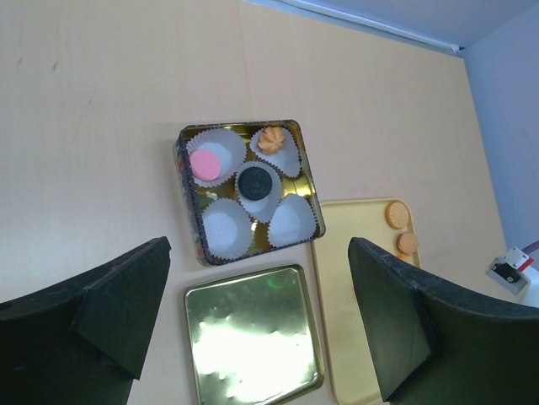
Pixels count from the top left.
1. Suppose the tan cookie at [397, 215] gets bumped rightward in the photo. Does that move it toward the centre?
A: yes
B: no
B
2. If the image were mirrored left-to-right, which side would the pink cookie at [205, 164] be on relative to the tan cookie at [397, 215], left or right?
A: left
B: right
B
